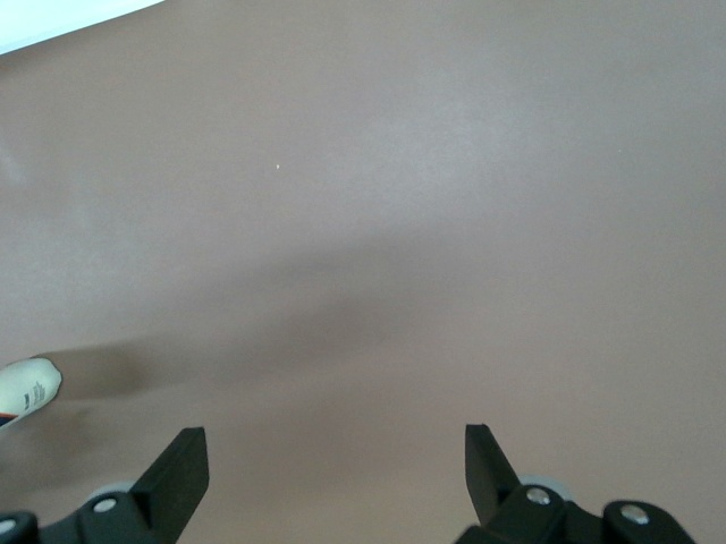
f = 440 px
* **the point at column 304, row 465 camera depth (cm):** 65.8
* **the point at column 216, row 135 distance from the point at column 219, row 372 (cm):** 33.3
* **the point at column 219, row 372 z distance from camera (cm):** 63.8
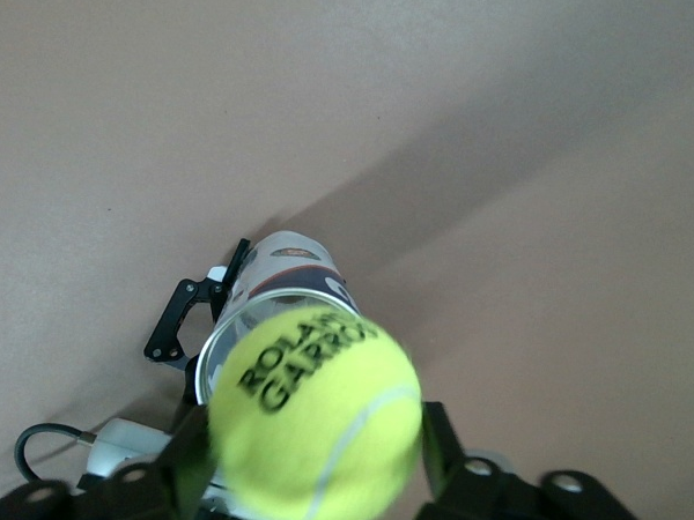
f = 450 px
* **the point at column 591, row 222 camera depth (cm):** 39.5
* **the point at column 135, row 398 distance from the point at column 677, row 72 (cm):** 54.0
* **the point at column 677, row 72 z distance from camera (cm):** 36.6
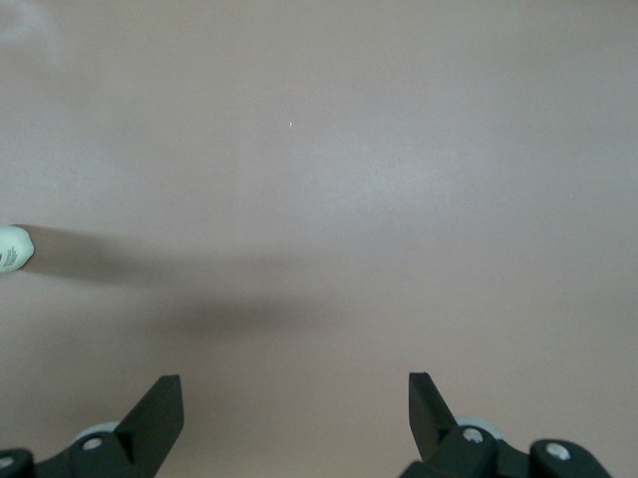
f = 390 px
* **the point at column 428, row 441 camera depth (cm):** 12.9
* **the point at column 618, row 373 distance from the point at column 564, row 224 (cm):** 26.5
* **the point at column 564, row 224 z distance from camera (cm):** 60.5
